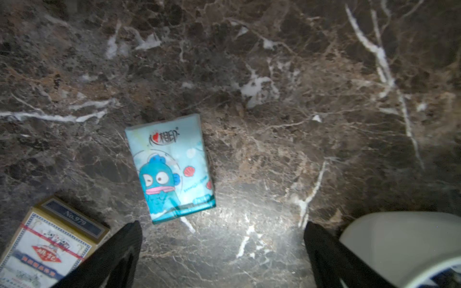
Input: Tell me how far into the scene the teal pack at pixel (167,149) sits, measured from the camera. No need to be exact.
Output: It's 5 in away.
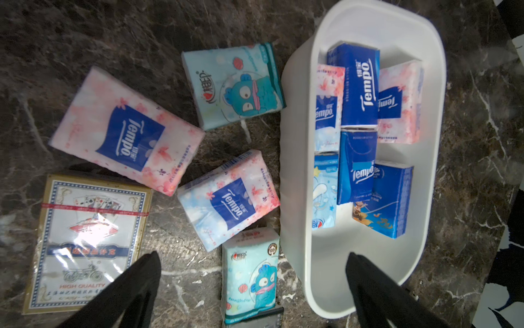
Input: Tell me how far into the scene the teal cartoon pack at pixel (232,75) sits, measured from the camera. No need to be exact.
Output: It's 5 in away.
